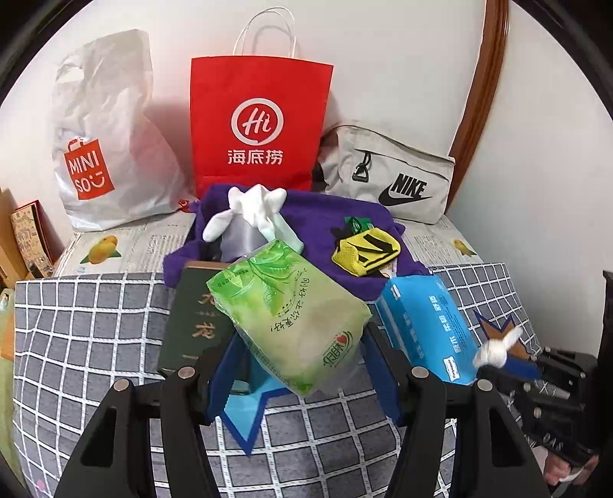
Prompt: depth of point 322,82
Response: 11.7in

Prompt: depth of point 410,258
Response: 13.7in

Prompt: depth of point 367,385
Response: 9.1in

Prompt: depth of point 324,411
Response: 8.0in

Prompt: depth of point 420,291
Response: 10.3in

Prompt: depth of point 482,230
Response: 22.5in

